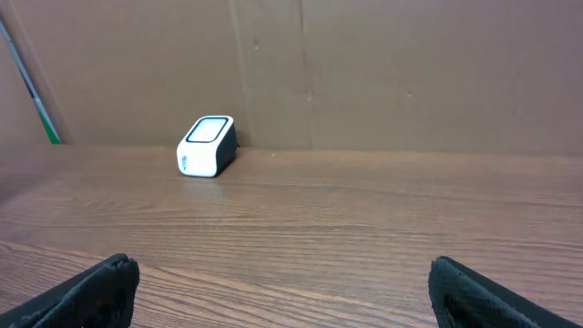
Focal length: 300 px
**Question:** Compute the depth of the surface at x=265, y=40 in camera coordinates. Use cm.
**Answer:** Close to 59.2 centimeters.

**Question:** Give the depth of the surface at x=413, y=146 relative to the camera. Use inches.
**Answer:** Approximately 23.7 inches.

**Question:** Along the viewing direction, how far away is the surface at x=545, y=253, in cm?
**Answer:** 33.0 centimeters or so.

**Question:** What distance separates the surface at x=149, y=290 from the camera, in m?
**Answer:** 0.337 meters from the camera.

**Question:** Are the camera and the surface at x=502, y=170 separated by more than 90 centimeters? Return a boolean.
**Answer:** False

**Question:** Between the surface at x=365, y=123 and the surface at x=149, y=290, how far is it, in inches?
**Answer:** About 18.7 inches.

